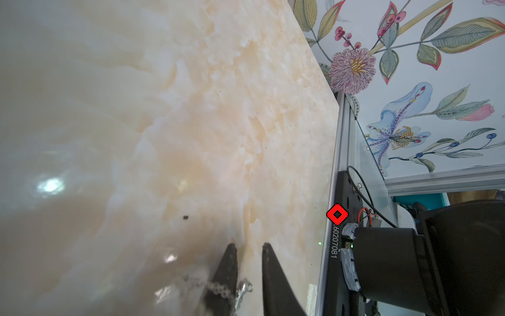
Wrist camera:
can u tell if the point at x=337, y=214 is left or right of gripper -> right
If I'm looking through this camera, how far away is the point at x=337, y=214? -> 20.6 cm
